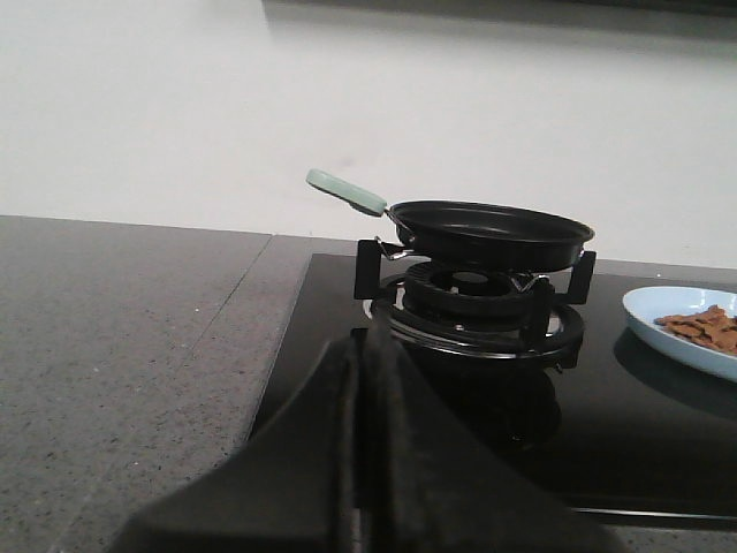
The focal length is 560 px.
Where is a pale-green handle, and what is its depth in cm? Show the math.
Location: (362, 201)
Endpoints: (308, 172), (384, 211)
Size in pixels = sqrt((384 - 308)^2 + (211 - 172)^2) = 85 px
Physical size ≈ 6.2 cm
Depth = focal length * physical size / size in pixels = 560 * 6.2 / 85 = 40.8 cm
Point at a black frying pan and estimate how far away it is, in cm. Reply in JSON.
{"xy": [551, 244], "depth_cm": 39.5}
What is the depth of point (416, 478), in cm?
6.7
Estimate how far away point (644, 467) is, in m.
0.293
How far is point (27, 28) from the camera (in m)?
0.684
